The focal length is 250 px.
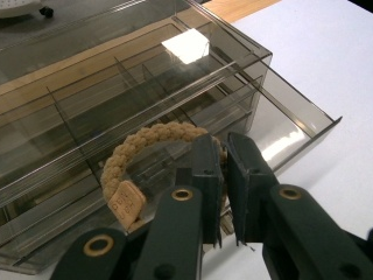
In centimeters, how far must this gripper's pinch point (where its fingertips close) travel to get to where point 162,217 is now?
5.6

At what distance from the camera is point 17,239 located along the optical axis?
158 millimetres

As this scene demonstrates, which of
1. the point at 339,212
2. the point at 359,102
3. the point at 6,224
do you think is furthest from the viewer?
the point at 359,102

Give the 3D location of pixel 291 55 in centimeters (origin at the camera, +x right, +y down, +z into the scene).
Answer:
(14.5, -11.8, 34.7)

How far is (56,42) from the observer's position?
0.227 meters

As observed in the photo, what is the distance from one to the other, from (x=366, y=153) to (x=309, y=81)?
11.2cm

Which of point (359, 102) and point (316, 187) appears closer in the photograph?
point (316, 187)

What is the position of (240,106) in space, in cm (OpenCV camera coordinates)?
(4.7, -2.9, 21.9)

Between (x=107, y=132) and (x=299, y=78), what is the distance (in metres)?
0.266

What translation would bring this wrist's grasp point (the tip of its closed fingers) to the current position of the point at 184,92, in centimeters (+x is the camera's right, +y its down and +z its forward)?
(-1.4, -3.9, 5.5)

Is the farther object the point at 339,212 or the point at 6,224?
the point at 339,212

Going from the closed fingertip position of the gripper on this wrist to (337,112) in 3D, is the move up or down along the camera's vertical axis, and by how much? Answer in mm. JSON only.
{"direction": "up", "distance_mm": 40}

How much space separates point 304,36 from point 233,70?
25.8 centimetres

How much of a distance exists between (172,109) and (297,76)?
23.2cm

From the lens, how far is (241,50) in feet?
0.656

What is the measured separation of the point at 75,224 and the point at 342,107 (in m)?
0.303

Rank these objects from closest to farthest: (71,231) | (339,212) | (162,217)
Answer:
(162,217) < (71,231) < (339,212)

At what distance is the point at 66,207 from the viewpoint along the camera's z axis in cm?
16.4

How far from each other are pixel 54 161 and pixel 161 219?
109 mm

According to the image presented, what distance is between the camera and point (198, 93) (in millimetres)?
168

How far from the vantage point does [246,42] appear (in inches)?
7.79

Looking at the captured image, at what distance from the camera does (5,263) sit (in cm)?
16.6

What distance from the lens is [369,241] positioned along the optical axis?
57 millimetres

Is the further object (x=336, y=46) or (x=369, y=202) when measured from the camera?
(x=336, y=46)

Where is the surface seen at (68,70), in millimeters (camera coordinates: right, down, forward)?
(-106, -62, 229)

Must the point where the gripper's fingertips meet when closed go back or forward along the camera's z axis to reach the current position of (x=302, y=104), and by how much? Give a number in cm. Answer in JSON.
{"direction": "forward", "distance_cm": 6.6}

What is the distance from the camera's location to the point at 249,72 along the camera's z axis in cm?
20.2
